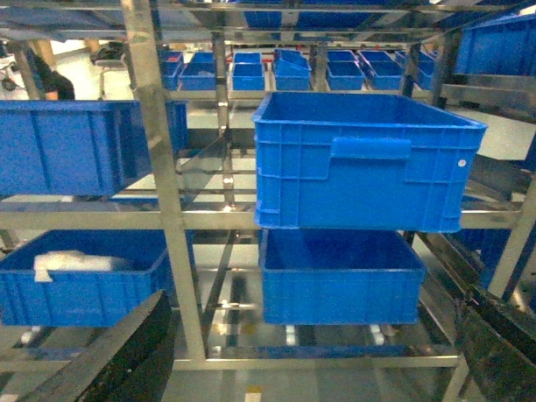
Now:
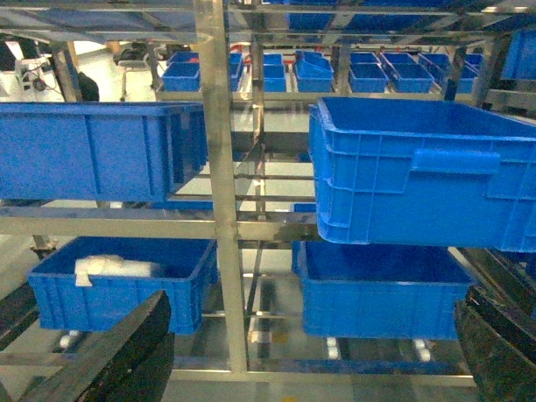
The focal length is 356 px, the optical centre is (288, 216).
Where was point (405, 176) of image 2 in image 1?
[327, 163]
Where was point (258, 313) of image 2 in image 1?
[225, 306]
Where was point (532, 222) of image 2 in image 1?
[448, 205]
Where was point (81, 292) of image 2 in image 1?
[41, 288]
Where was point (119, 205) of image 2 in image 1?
[70, 199]
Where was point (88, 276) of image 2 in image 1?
[48, 271]
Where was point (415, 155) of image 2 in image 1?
[333, 142]
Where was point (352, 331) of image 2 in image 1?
[309, 318]
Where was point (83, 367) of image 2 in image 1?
on the gripper
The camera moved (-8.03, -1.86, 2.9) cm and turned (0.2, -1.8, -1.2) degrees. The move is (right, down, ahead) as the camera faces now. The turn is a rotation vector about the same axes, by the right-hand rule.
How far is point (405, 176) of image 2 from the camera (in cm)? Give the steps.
Match in image 1: (327, 163)
Lens distortion: small
Without the rotation = (327, 163) rotated by (-0.2, 1.8, 1.2) degrees = (339, 165)
Disparity in x = 339 − 405 = -66 px
Pixels from centre = 339 − 288 = 51 px
Depth = (focal length × move right − pixels from centre × move ahead) / disparity = (356 × (-8.03) − 51 × 2.9) / (-66) = (-2858.68 − 147.9) / (-66) = -3006.58 / (-66) = 45.6 cm
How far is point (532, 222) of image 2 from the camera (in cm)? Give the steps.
Match in image 1: (448, 205)
Lens distortion: small
Without the rotation = (448, 205) rotated by (-0.2, 1.8, 1.2) degrees = (462, 210)
Disparity in x = 462 − 532 = -70 px
Pixels from centre = 462 − 288 = 174 px
Depth = (focal length × move right − pixels from centre × move ahead) / disparity = (356 × (-8.03) − 174 × 2.9) / (-70) = (-2858.68 − 504.6) / (-70) = -3363.28 / (-70) = 48.0 cm
